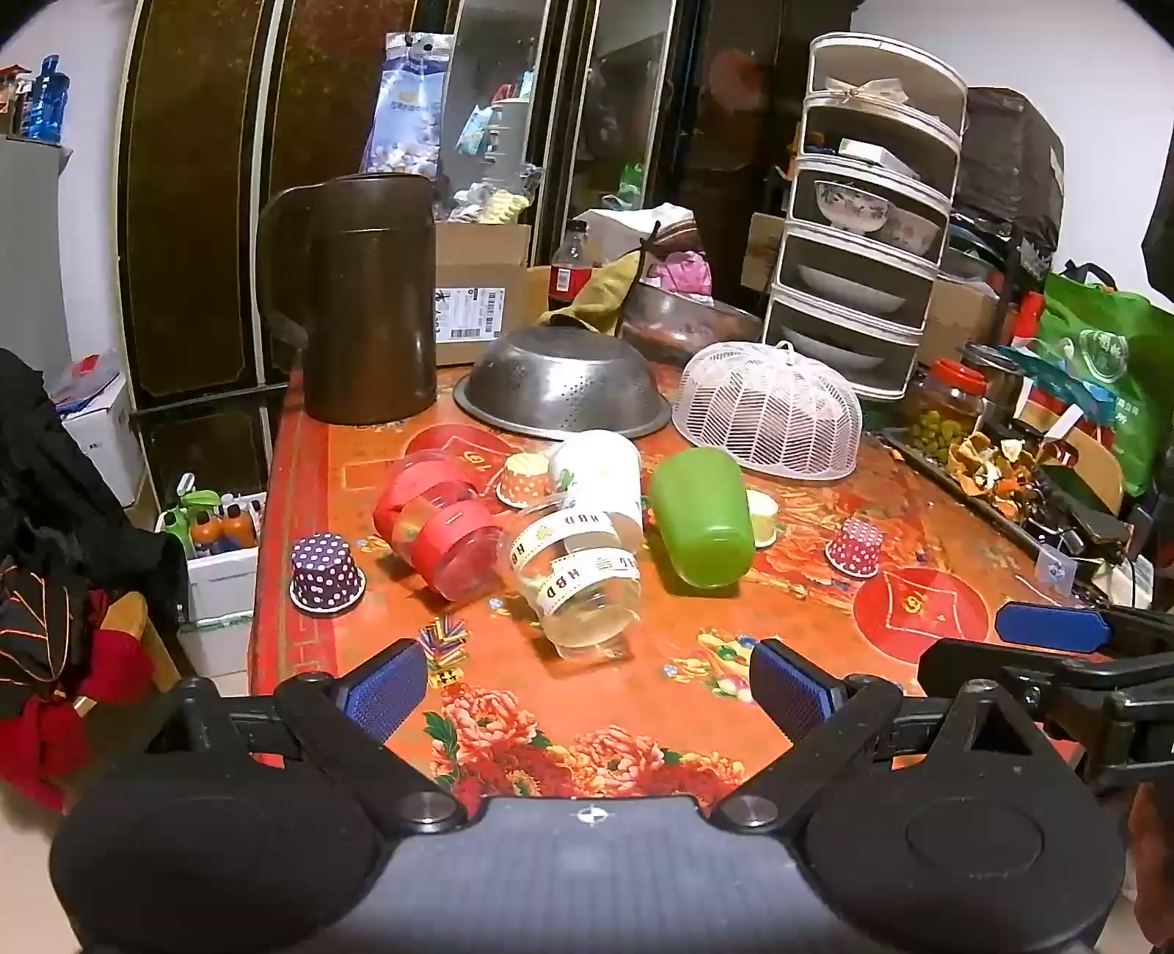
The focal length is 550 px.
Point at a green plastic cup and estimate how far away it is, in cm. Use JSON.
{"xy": [701, 518], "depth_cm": 34.7}
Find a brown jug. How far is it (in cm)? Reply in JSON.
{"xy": [364, 298], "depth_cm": 47.6}
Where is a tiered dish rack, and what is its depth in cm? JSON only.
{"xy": [863, 221], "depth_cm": 55.1}
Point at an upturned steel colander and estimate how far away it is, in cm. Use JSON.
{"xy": [562, 382], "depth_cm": 55.7}
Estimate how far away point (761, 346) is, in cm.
59.4
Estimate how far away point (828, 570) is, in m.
0.41
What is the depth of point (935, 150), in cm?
48.4
